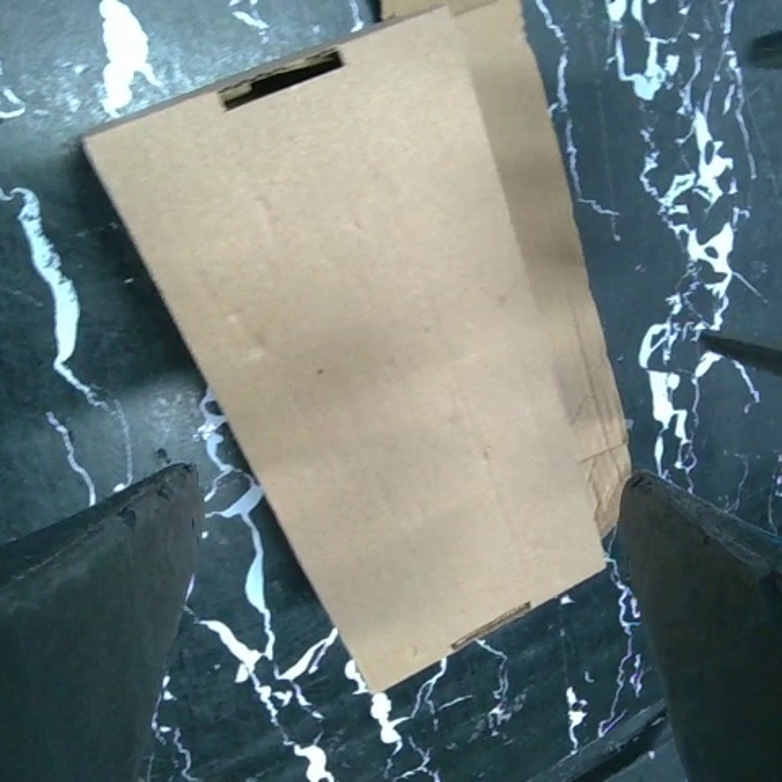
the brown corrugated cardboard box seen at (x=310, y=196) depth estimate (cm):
16.8
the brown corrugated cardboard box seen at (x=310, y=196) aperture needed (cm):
8.9
